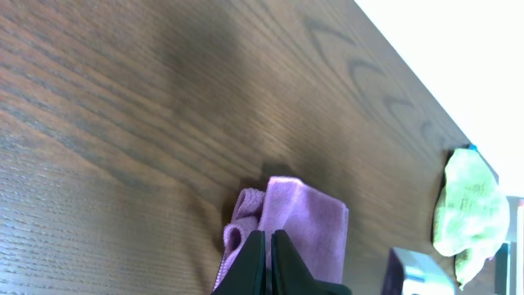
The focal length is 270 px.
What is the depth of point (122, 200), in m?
0.200
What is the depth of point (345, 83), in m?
0.372
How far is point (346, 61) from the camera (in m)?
0.377
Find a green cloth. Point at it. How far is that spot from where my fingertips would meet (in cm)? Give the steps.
Where the fingertips would meet: at (261, 242), depth ≈ 9.5 cm
Green cloth: at (472, 210), depth ≈ 53.4 cm
Ahead = object depth - fingertip depth = 53.4 - 9.5 = 43.9 cm
Right of the fingertips ≈ 42.3 cm
Down from the fingertips ≈ 9.2 cm
Distance = √(ahead² + right² + down²) = √(43.9² + 42.3² + 9.2²) = 61.7 cm
